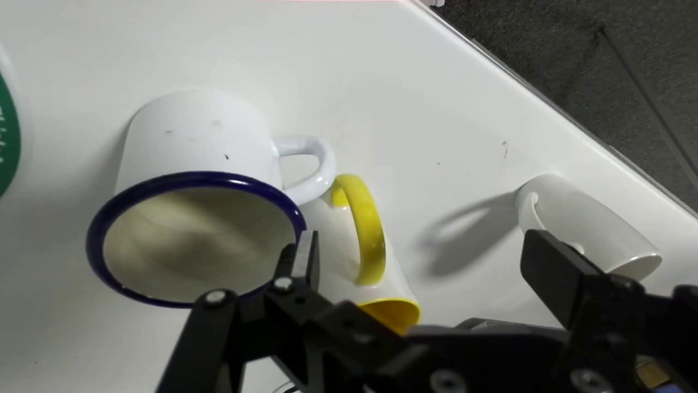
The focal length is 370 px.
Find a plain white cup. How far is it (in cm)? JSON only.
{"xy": [591, 221], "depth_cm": 28.8}
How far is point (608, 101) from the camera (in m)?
1.629
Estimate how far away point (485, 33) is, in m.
1.232
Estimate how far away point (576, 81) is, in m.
1.496
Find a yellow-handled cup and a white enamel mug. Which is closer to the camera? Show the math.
Yellow-handled cup: pixel (338, 256), depth ≈ 23.1 cm
White enamel mug: pixel (201, 138), depth ≈ 16.4 cm
Comparison: 16.4 < 23.1
Closer: white enamel mug
